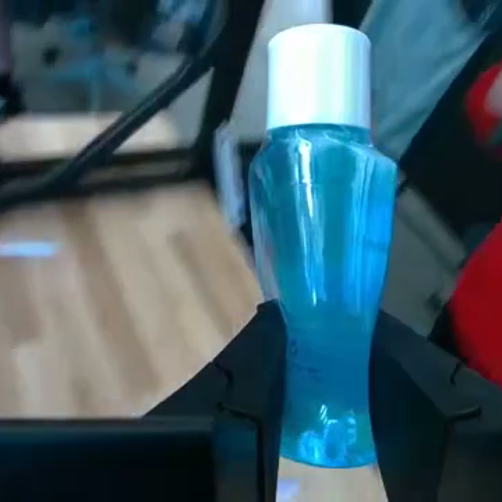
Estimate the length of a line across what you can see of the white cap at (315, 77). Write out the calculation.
Physical size: about 2.2 cm
Opposite edges: (268, 77), (368, 77)
Size in the image = 368 - 268 = 100 px
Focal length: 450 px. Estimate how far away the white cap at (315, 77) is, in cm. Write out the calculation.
Depth = focal length * physical size / size in the image = 450 * 2.2 / 100 = 9.9 cm
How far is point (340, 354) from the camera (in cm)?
9.4
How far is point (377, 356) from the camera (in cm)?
8.7
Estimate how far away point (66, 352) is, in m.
0.492
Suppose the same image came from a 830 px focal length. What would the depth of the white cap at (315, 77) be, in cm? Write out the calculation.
Depth = focal length * physical size / size in the image = 830 * 2.2 / 100 = 18.3 cm
